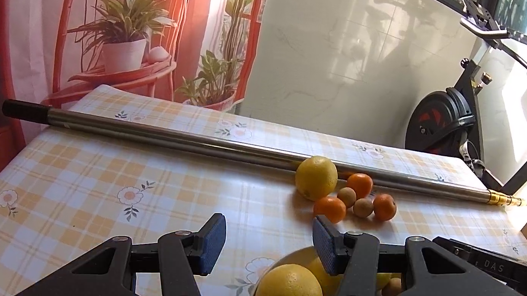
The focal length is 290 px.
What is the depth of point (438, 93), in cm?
125.1
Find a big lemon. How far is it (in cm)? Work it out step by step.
Position in the image: (316, 178)
Opposite edges: (296, 187), (335, 167)
Size in the image = sqrt((335 - 296)**2 + (187 - 167)**2) = 44 px
Actual size ~ 5.8 cm
Depth = focal length * actual size / size in the image = 290 * 5.8 / 44 = 38.2 cm
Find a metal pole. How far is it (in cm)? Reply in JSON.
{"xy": [85, 123], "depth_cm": 37.0}
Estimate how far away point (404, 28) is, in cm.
131.3
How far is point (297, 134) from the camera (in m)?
0.538
